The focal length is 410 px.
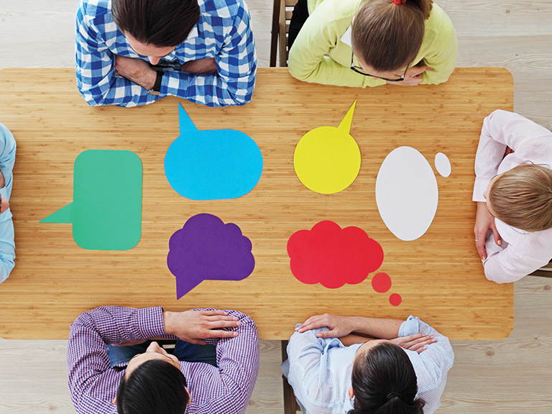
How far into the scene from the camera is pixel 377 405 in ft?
3.96

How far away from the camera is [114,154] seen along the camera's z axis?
137cm

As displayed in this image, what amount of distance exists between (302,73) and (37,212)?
1.00 meters

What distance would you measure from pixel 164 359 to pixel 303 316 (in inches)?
18.5

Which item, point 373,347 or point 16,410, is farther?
point 16,410

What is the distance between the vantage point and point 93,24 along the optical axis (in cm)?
116

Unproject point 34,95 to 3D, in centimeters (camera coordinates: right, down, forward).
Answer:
(-82, -38, 135)

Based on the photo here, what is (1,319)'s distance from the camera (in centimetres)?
133

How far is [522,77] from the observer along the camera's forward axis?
7.27 feet

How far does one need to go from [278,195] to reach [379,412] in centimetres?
72

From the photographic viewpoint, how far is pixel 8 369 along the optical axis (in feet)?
6.55

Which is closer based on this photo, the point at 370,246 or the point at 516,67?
the point at 370,246

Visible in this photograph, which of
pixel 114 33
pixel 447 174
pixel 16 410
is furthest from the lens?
pixel 16 410

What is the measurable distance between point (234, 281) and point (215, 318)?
0.14 meters

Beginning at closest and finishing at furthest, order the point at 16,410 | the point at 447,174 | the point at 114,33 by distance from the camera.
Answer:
the point at 114,33 → the point at 447,174 → the point at 16,410

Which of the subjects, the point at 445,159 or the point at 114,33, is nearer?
the point at 114,33

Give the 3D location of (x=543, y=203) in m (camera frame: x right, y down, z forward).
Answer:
(0.75, -0.01, 1.21)

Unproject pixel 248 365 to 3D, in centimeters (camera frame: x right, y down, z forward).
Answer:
(-9, 52, 136)

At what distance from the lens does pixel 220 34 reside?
1233 millimetres

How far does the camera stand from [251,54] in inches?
51.3

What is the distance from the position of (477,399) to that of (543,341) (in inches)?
17.6

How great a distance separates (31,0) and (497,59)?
7.98 feet

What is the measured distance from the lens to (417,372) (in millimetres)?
1339
